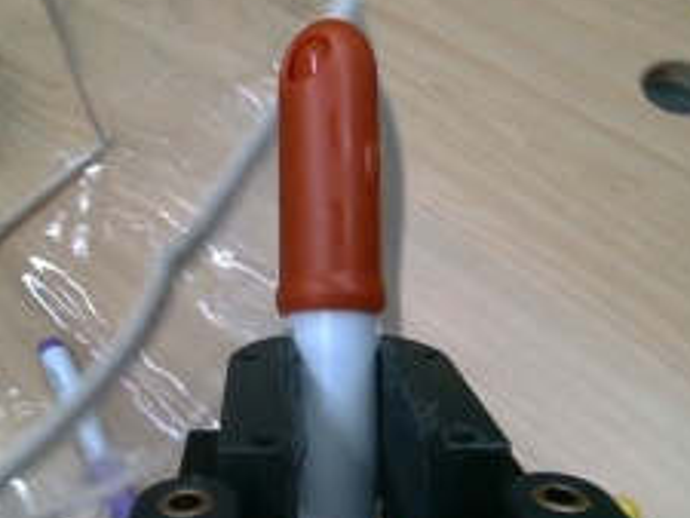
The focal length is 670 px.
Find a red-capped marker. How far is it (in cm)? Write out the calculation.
Position in the image: (332, 176)
Opposite edges: (280, 167), (378, 167)
Span in the image = 378 - 280 = 98 px
Physical span ≈ 1.7 cm
Depth = focal length * physical span / span in the image = 670 * 1.7 / 98 = 11.6 cm
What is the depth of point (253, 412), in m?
0.084
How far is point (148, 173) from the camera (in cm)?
43.0
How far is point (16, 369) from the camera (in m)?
0.373
